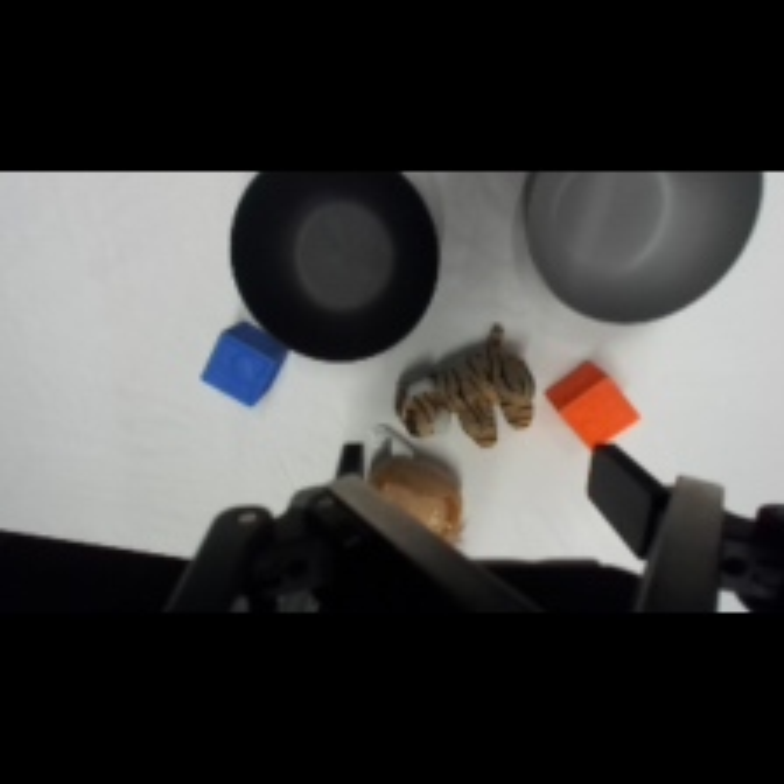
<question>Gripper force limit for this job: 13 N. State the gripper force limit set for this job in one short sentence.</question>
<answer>The gripper force limit for this job is 13 N.</answer>
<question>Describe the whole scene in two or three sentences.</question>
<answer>A dark gripper reaches in over a white surface from the bottom of the view. Two dark, round bowls sit at the top, with a blue cube, an orange cube and a striped toy animal below them. A shiny brown, rounded object lies partly hidden behind the gripper.</answer>
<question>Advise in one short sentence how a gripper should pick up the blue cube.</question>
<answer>Close the fingers on two opposite flat faces of the cube and lift it straight up, clear of the nearby bowl.</answer>
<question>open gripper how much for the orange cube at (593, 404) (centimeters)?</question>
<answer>Maybe 5.7 centimeters.</answer>
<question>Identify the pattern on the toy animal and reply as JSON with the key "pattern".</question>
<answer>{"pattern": "stripes"}</answer>
